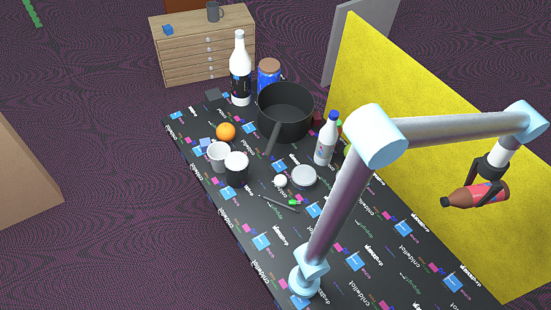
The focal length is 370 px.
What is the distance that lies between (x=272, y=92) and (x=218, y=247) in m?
1.055

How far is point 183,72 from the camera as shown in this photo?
106.01 inches

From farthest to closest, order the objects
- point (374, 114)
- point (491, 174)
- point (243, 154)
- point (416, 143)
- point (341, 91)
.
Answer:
point (341, 91) → point (243, 154) → point (491, 174) → point (416, 143) → point (374, 114)

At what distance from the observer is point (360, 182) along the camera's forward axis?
1.933ft

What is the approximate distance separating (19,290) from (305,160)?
5.377ft

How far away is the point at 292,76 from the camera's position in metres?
2.912

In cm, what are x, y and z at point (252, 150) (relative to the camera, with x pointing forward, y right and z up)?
(129.5, -8.0, 1.6)

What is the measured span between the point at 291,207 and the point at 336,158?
25.7 centimetres

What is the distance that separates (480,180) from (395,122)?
99.0 cm

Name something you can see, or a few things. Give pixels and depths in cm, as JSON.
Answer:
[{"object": "cube", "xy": [205, 144], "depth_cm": 125.5}, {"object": "bottle", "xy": [473, 195], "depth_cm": 103.4}, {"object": "can", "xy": [303, 177], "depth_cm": 119.9}, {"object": "block", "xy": [316, 119], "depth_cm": 134.8}]

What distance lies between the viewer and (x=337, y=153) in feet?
4.291

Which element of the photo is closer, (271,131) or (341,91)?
(271,131)

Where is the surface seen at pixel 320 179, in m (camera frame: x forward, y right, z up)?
(1.239, 0.150, -0.082)

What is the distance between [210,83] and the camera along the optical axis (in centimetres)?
281.7

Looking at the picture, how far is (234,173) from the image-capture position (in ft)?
3.686

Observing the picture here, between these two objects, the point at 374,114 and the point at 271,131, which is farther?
the point at 271,131

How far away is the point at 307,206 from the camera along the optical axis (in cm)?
117.7

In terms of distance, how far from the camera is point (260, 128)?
1.326m
